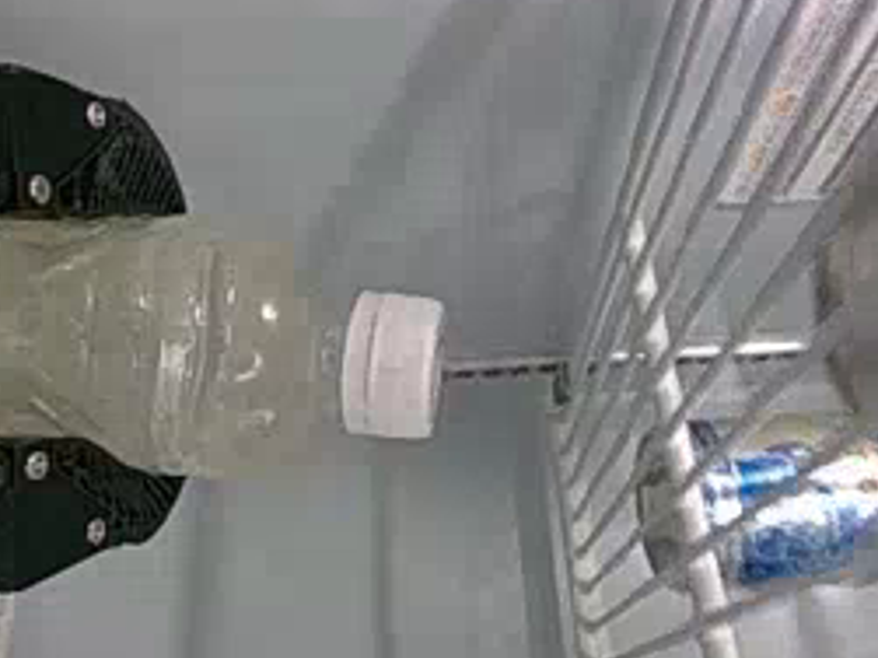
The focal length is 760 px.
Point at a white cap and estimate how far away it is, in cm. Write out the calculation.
Position in the image: (390, 351)
Opposite edges: (343, 361), (437, 370)
Span in pixels = √((437 - 343)² + (370 - 361)²) = 94 px
Real span ≈ 1.8 cm
Depth = focal length × real span / span in pixels = 760 × 1.8 / 94 = 14.6 cm
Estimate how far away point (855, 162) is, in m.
0.113
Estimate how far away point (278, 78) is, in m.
0.219
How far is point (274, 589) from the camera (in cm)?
38.8
